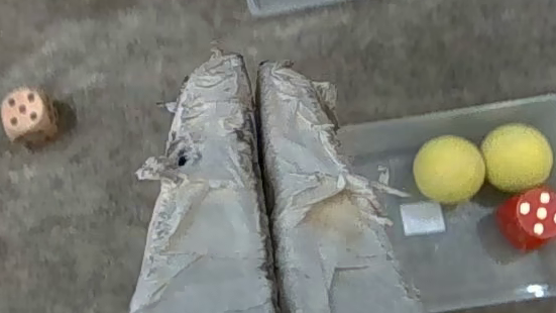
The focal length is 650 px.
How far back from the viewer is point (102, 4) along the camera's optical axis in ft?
2.447

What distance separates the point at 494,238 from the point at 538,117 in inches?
4.96

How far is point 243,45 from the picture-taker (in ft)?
2.378

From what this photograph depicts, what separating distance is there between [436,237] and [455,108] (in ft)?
0.472

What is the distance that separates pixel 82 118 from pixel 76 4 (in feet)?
0.475

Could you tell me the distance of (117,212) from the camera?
68.4cm

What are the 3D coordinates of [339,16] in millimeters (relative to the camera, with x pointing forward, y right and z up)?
(747, 67, 159)

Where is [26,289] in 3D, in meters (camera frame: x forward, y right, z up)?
(0.661, -0.264, -0.140)

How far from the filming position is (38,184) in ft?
2.260

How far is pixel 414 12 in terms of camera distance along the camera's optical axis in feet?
2.463

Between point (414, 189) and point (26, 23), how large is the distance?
477 mm

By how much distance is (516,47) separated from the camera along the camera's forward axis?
2.437ft

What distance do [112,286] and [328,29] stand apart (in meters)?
0.367

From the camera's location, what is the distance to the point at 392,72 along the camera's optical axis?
0.731 meters

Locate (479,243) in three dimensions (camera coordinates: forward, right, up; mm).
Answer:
(681, 196, -86)

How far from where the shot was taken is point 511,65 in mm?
738

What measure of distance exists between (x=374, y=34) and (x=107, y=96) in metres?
0.308

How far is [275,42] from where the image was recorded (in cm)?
73.7
